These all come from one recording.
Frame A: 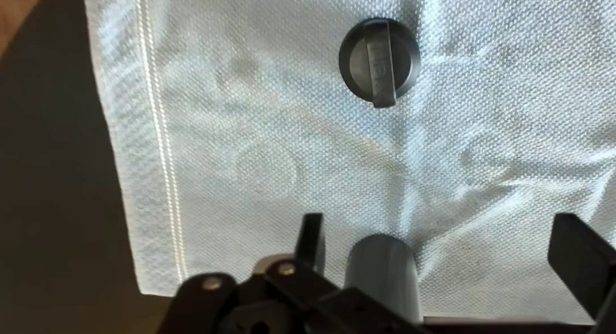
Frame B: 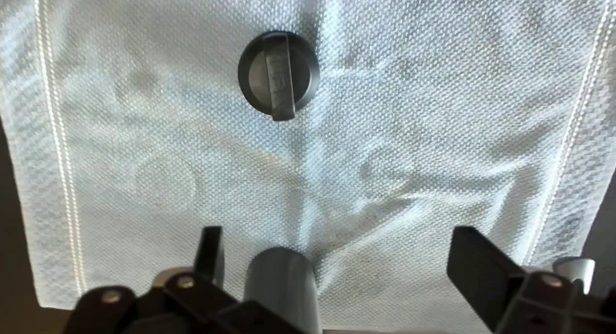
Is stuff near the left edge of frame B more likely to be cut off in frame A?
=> no
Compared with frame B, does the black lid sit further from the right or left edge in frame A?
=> left
